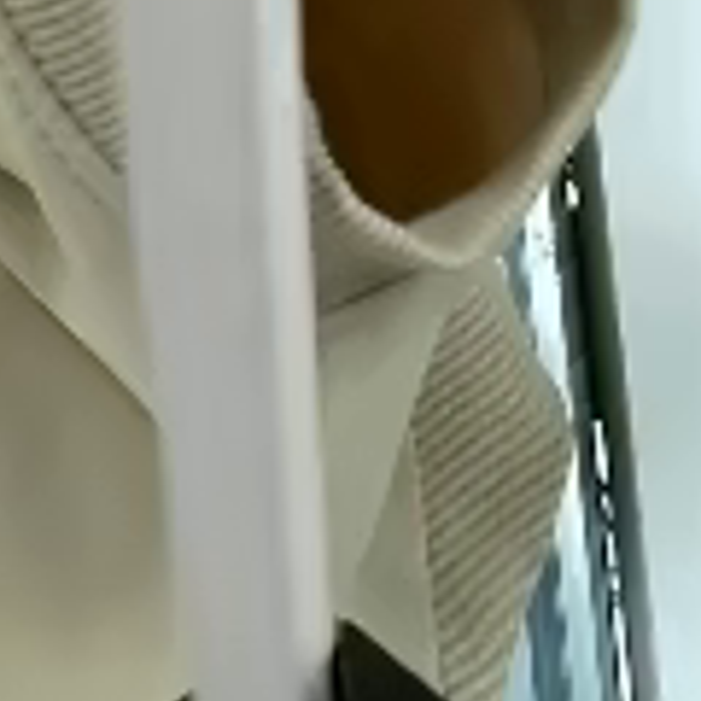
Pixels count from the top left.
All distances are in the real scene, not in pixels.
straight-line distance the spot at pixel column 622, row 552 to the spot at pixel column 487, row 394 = 56 mm.
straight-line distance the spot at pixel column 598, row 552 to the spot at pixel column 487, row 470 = 44 mm.
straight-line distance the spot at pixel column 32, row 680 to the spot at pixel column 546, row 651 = 125 mm.
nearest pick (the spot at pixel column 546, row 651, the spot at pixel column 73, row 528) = The spot at pixel column 73, row 528.
